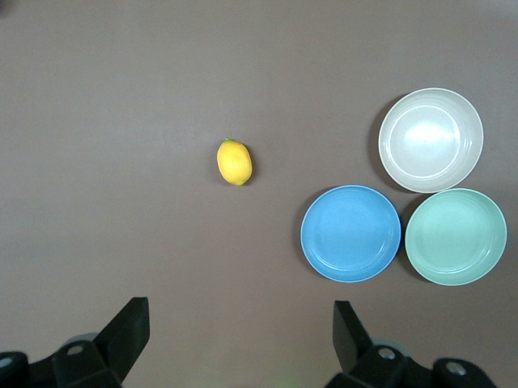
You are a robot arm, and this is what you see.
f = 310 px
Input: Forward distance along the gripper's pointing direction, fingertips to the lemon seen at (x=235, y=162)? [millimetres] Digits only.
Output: 417
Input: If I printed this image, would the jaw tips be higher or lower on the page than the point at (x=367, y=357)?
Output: higher
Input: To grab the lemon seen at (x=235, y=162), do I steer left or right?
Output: left
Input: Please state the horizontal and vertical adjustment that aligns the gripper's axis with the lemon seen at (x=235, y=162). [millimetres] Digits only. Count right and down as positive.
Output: -38, -91
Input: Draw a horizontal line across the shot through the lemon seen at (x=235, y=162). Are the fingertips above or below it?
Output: below
